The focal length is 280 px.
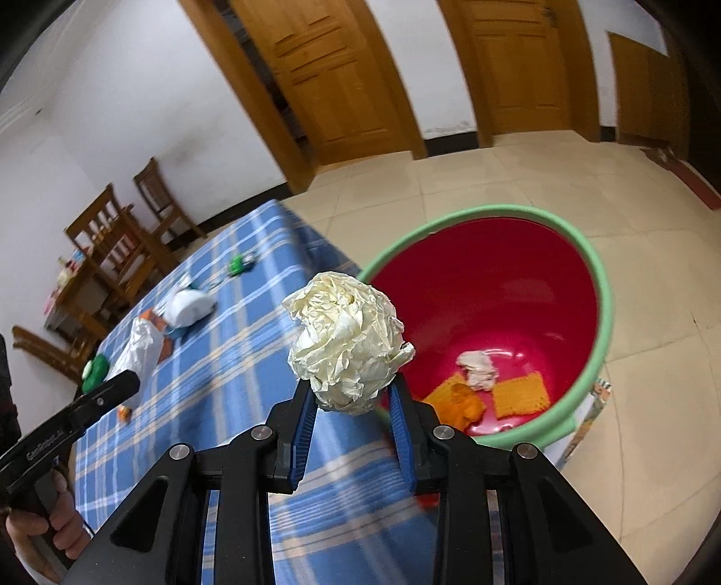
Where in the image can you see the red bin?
(604, 311)

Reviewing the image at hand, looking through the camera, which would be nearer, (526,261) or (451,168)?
(526,261)

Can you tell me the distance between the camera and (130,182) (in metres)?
1.736

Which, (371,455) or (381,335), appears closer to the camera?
(381,335)

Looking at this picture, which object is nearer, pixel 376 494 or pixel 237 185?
pixel 376 494

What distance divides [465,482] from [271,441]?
5.5 centimetres

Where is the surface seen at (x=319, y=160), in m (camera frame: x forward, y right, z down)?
(2.063, -0.286, -1.222)

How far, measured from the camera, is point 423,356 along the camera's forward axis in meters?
0.398

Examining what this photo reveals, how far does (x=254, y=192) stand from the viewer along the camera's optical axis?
1929 millimetres

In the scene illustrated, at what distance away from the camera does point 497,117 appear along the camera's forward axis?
1383 mm

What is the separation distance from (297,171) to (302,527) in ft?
6.799

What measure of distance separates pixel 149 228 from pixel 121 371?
9.397ft

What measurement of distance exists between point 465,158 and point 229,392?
1.713m

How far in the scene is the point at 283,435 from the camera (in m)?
0.077

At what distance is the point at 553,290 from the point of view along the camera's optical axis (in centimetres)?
25.1

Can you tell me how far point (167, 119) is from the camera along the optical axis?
1356 millimetres

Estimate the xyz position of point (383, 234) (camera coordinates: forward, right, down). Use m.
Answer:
(1.214, 0.131, -0.331)

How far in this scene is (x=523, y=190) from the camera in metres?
1.055
